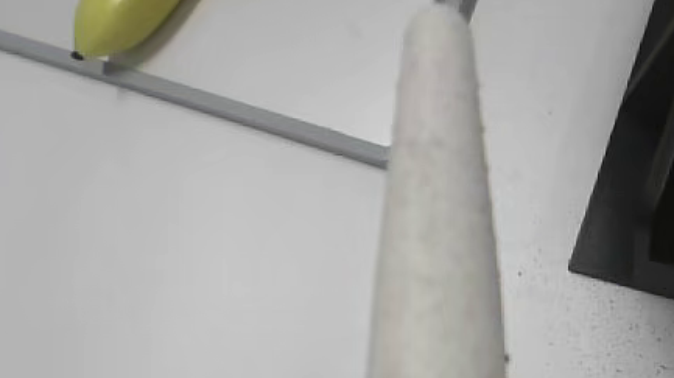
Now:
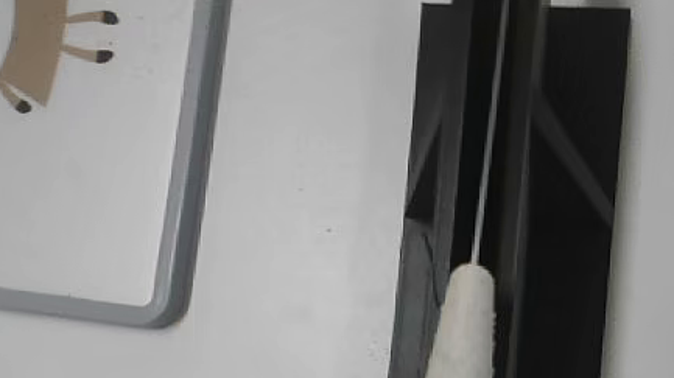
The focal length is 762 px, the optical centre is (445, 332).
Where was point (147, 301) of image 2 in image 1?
[389, 144]
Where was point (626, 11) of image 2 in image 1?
out of view
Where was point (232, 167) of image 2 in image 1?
[481, 47]
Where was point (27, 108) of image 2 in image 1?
out of view
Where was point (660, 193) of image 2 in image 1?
out of view
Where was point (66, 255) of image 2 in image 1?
[332, 97]
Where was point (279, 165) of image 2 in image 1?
[520, 51]
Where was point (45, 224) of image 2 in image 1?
[322, 70]
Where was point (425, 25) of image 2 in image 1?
out of view
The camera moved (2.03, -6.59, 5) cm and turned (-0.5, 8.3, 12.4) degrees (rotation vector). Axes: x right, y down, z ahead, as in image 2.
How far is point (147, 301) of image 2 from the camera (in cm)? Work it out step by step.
In image 1: (389, 144)
Lens distortion: small
With the camera's turn undone = (389, 144) rotated by (0.5, -8.3, -12.4) degrees = (235, 161)
Shift in y = 161 - 301 = -140 px
Pixels from centre = 161 - 332 = -171 px
Depth = (focal length * move down - pixels from centre * move ahead) / shift = (762 * (-6.59) - (-171) * 5) / (-140) = (-5021.58 - (-855)) / (-140) = -4166.58 / (-140) = 29.8 cm
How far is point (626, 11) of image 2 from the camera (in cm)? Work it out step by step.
In image 1: out of view, so can't triangulate
Estimated depth ≈ 28.3 cm
